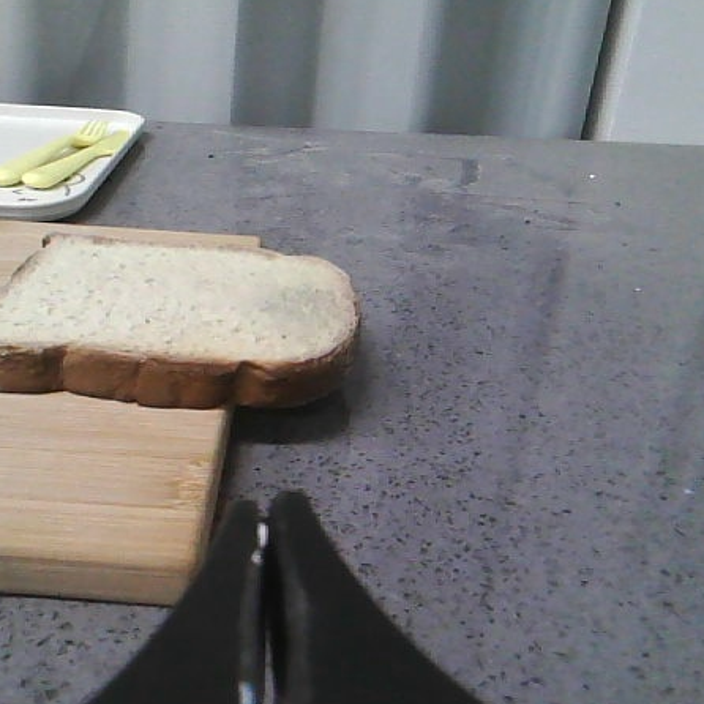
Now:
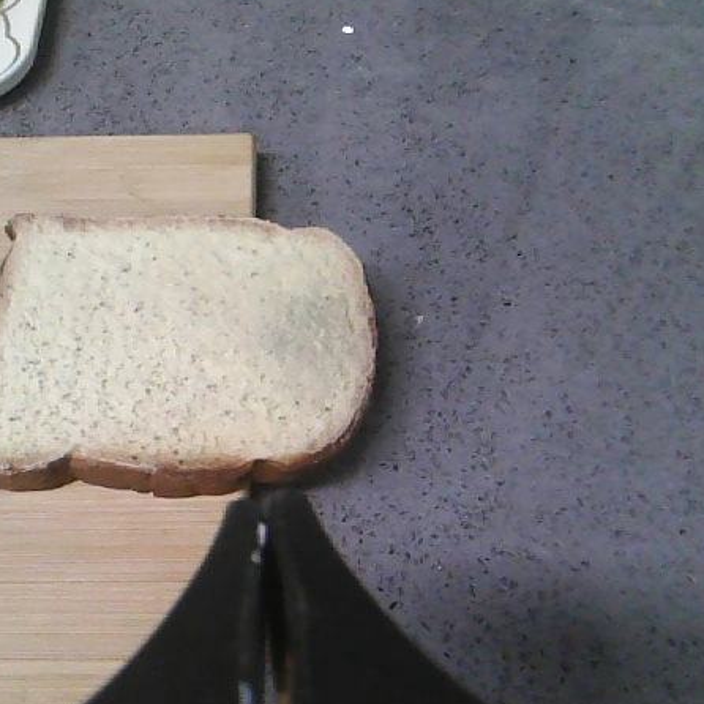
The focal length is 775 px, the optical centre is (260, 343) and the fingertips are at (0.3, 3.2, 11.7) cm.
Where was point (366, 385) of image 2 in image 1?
[349, 333]
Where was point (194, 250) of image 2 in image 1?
[203, 259]
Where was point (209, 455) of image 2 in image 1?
[197, 356]
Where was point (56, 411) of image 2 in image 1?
[59, 324]
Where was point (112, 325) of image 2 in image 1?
[123, 287]
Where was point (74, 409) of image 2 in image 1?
[77, 324]
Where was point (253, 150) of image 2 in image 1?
[259, 242]
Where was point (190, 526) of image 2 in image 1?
[168, 424]
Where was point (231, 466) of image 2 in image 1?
[217, 363]
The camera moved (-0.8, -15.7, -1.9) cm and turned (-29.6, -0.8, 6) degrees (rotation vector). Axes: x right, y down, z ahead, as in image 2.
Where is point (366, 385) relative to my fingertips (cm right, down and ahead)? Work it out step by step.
In image 1: (349, 333)
Lens distortion: small
With the camera's turn undone = (349, 333) rotated by (29.6, 0.8, -6) degrees = (350, -123)
Shift in y = -123 − 385 = -508 px
Pixels from centre = -123 − 343 = -466 px
Depth = (focal length × move down − pixels from centre × move ahead) ÷ shift = (775 × (-15.7) − (-466) × (-1.9)) ÷ (-508) = (-12167.5 − 885.4) ÷ (-508) = -13052.9 ÷ (-508) = 25.7 cm
Right of the camera = (x − centre x) × depth ÷ focal length = (366 − 260) × 25.7 ÷ 775 = 3.5 cm
Down from the camera = (y − centre y) × depth ÷ focal length = (385 − 343) × 25.7 ÷ 775 = 1.4 cm
Offset = (right, down, depth) − fingertips = (3.5, 1.4, 25.7) − (0.3, 3.2, 11.7) = (3.2, -1.8, 14.0) cm
Between the fingers? no
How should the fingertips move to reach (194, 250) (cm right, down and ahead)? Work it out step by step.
In image 1: (203, 259)
Lens distortion: small
With the camera's turn undone = (203, 259) rotated by (29.6, 0.8, -6) degrees = (168, -206)
Shift in y = -206 − 250 = -456 px
Pixels from centre = -206 − 343 = -549 px
Depth = (focal length × move down − pixels from centre × move ahead) ÷ shift = (775 × (-15.7) − (-549) × (-1.9)) ÷ (-456) = (-12167.5 − 1043.1) ÷ (-456) = -13210.6 ÷ (-456) = 29.0 cm
Right of the camera = (x − centre x) × depth ÷ focal length = (194 − 260) × 29.0 ÷ 775 = -2.5 cm
Down from the camera = (y − centre y) × depth ÷ focal length = (250 − 343) × 29.0 ÷ 775 = -3.5 cm
Offset = (right, down, depth) − fingertips = (-2.5, -3.5, 29.0) − (0.3, 3.2, 11.7) = (-2.8, -6.7, 17.3) cm
Between the fingers? no
